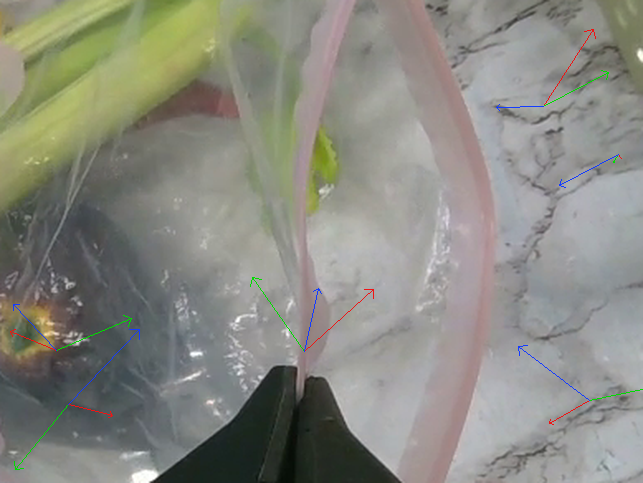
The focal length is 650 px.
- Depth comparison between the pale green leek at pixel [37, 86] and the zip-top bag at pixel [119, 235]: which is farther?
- Comparing the zip-top bag at pixel [119, 235] and the pale green leek at pixel [37, 86], the more distant object is the zip-top bag.
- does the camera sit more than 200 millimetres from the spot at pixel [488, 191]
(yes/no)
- Yes
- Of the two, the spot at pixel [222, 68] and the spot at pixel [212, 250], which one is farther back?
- Comparing how far the spot at pixel [222, 68] and the spot at pixel [212, 250] are from the camera, the farther is the spot at pixel [212, 250].
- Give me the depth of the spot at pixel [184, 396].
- The spot at pixel [184, 396] is at a depth of 287 millimetres.
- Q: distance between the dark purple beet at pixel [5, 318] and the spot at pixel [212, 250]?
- The distance of the dark purple beet at pixel [5, 318] from the spot at pixel [212, 250] is about 89 millimetres.
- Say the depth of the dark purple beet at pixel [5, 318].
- In this image, the depth of the dark purple beet at pixel [5, 318] is roughly 256 millimetres.
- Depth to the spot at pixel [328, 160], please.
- Looking through the camera, the spot at pixel [328, 160] is about 277 millimetres away.
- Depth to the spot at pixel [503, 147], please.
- Looking through the camera, the spot at pixel [503, 147] is about 274 millimetres away.
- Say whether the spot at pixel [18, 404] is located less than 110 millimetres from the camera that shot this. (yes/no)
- No
